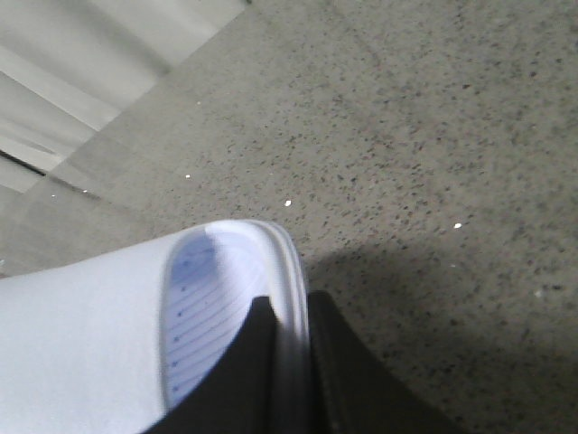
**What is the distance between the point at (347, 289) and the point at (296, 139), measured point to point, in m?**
0.128

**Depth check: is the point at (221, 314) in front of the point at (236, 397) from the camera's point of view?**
no

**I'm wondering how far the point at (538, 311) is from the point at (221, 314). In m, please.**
0.108

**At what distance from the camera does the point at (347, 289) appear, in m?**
0.213

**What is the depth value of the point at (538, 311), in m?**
0.152

